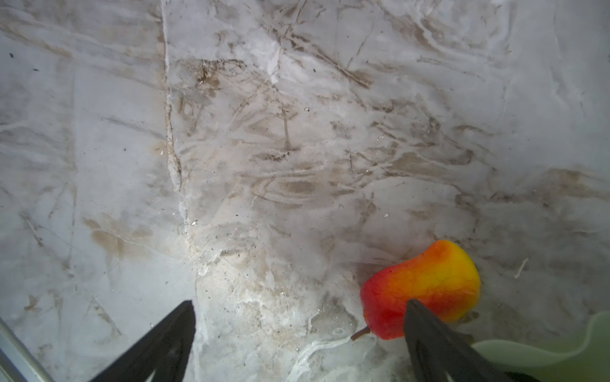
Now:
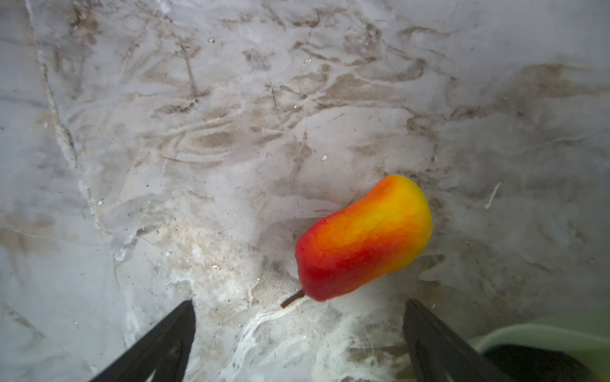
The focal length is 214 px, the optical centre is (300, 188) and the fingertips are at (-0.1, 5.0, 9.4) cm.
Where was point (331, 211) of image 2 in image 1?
[388, 261]
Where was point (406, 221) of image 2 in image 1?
[464, 283]
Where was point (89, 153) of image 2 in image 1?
[192, 180]
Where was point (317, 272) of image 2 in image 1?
[389, 315]
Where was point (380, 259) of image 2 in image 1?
[441, 312]
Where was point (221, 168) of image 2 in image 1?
[300, 210]
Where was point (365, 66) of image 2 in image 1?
[425, 148]
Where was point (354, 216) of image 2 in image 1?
[418, 272]
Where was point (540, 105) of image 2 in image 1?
[562, 201]
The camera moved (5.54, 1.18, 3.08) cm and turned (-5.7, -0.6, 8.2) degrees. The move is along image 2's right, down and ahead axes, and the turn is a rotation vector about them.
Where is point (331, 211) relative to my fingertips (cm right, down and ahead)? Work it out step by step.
Match in image 1: (388, 261)
Lens distortion: small
With the camera's turn undone = (388, 261) rotated by (5.7, 0.6, -8.2) degrees = (396, 225)
Shift in x = 396 - 331 = 65 px
Pixels from centre = 396 - 300 = 96 px
Depth = (focal length × move right - pixels from centre × move ahead) / shift = (214 × 5.54 - 96 × 3.08) / 65 = (1185.56 - 295.68) / 65 = 889.88 / 65 = 13.7 cm
Right of the camera ≈ 2.0 cm
Down from the camera ≈ 1.3 cm
Offset = (right, down, depth) - fingertips = (2.0, 1.3, 13.7) - (-0.1, 5.0, 9.4) = (2.1, -3.7, 4.3) cm
Between the fingers? no
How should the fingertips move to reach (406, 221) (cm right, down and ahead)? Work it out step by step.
Match in image 1: (464, 283)
Lens distortion: small
With the camera's turn undone = (464, 283) rotated by (5.7, 0.6, -8.2) degrees = (472, 236)
Shift in x = 472 - 406 = 66 px
Pixels from centre = 472 - 300 = 172 px
Depth = (focal length × move right - pixels from centre × move ahead) / shift = (214 × 5.54 - 172 × 3.08) / 66 = (1185.56 - 529.76) / 66 = 655.8 / 66 = 9.9 cm
Right of the camera = (x - centre x) × depth / focal length = (406 - 300) × 9.9 / 214 = 4.9 cm
Down from the camera = (y - centre y) × depth / focal length = (221 - 188) × 9.9 / 214 = 1.5 cm
Offset = (right, down, depth) - fingertips = (4.9, 1.5, 9.9) - (-0.1, 5.0, 9.4) = (5.0, -3.5, 0.5) cm
Between the fingers? no
